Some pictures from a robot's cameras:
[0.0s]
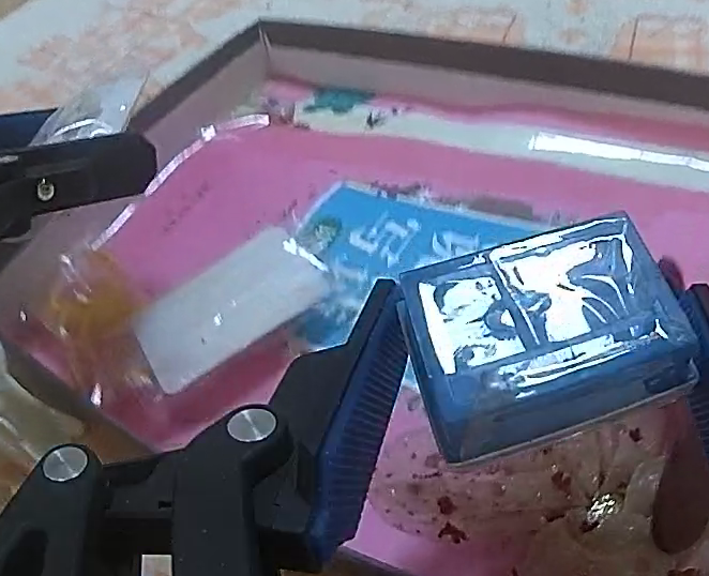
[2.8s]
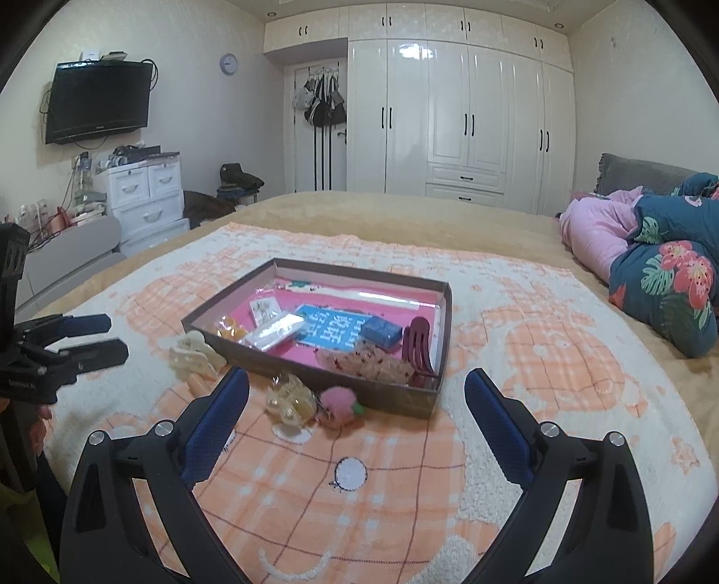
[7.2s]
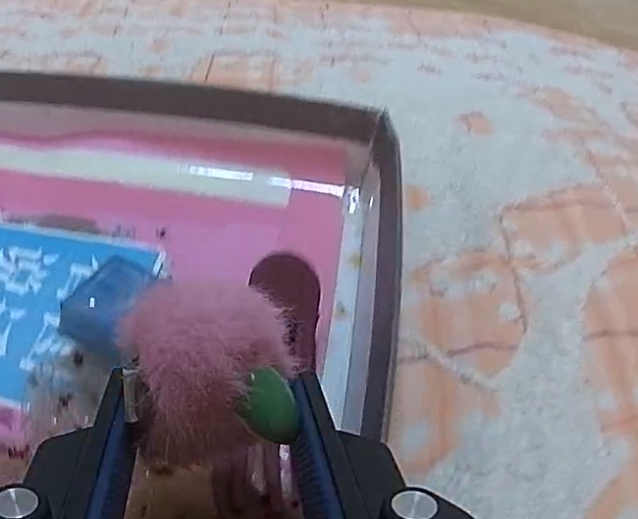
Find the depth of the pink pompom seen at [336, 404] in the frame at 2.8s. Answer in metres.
0.212 m

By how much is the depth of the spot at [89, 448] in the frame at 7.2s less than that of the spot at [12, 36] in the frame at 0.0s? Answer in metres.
0.415 m

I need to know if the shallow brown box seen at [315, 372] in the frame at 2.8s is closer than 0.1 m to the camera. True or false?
False

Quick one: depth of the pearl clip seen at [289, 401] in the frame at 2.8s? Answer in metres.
0.220 m

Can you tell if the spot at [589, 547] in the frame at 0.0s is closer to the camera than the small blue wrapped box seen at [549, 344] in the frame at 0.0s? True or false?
False

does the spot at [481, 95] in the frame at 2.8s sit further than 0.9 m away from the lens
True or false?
True

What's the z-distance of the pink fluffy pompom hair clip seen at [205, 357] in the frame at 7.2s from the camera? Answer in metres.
0.098 m

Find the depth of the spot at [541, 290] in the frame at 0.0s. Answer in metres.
0.100 m

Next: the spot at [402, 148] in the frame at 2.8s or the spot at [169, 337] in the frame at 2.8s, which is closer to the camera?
The spot at [169, 337] in the frame at 2.8s

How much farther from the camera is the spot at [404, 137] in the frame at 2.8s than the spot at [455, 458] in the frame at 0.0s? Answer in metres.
2.201 m

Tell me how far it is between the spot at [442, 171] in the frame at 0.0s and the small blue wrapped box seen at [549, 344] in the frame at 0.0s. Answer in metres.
0.200 m

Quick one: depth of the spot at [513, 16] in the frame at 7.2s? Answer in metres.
0.553 m

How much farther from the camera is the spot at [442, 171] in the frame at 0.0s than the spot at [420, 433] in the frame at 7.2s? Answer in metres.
0.103 m

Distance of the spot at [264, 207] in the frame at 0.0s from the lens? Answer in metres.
0.293 m

